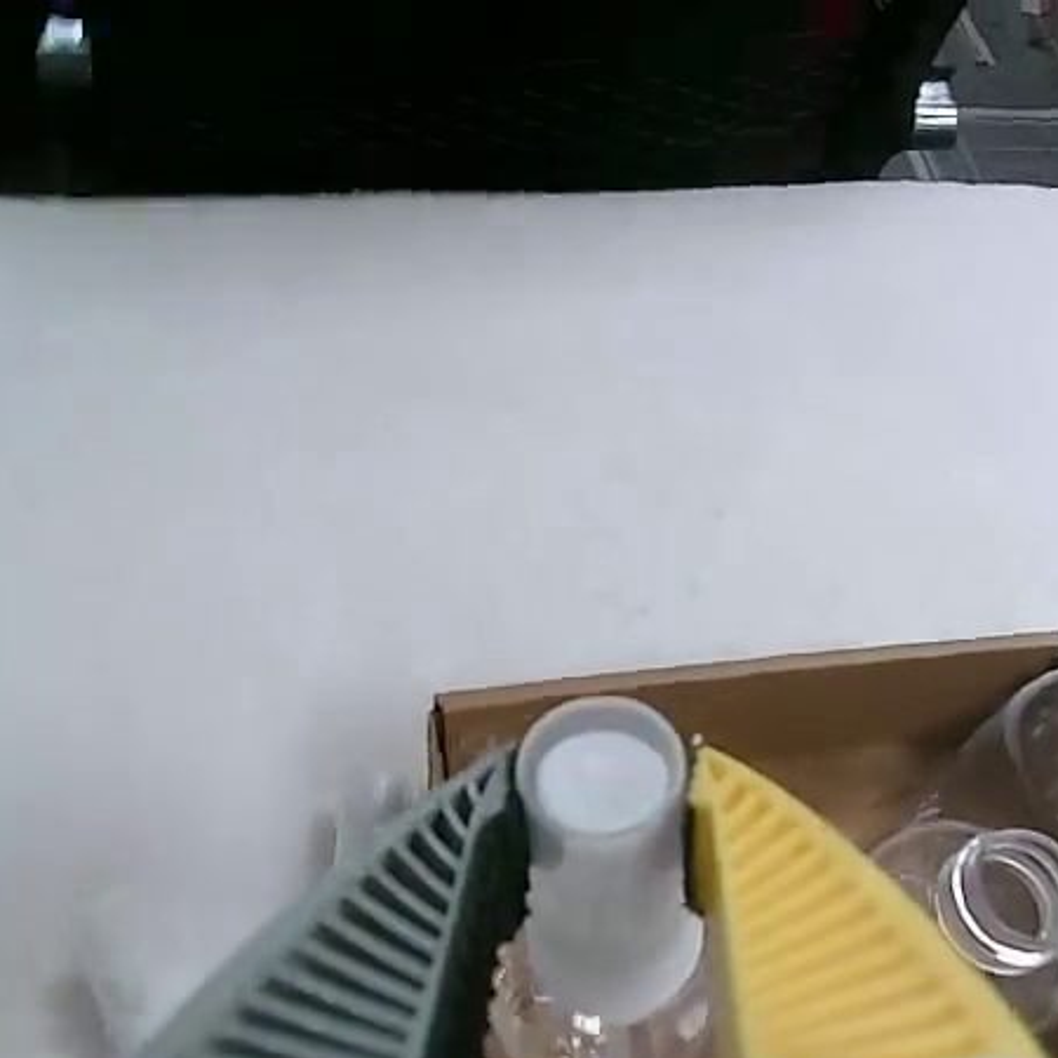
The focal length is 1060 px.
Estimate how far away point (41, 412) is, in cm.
32.3
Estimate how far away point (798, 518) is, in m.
0.342
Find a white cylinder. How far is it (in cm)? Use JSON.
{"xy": [603, 765], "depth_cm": 12.6}
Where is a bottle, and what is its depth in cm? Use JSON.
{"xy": [1005, 894], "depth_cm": 18.6}
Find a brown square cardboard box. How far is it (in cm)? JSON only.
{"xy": [849, 727], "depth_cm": 28.2}
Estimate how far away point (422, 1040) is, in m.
0.085
